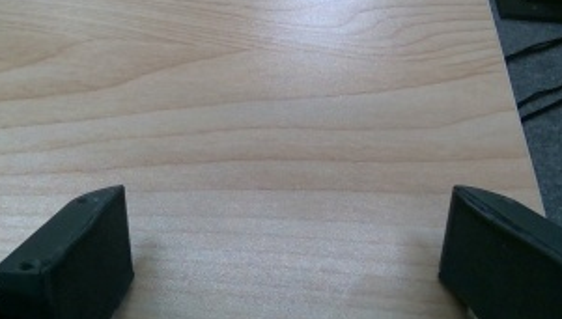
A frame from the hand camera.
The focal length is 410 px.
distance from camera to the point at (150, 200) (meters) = 0.110
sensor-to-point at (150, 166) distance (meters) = 0.115
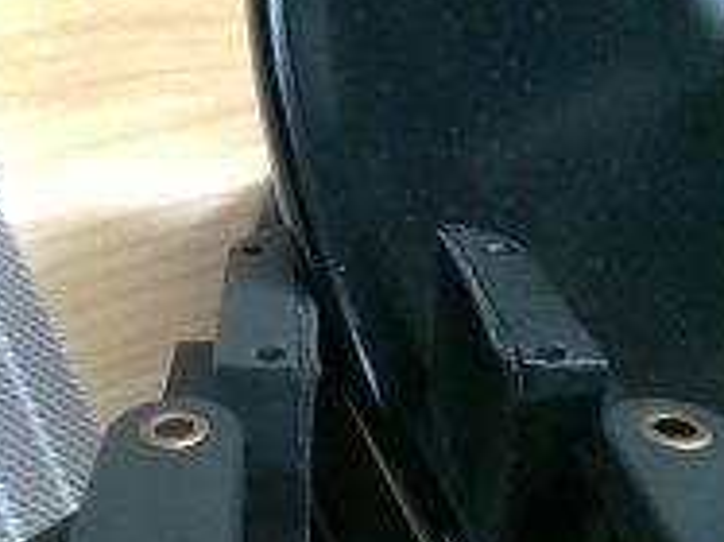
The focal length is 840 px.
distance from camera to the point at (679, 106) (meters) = 0.225
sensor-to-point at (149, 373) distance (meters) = 0.198
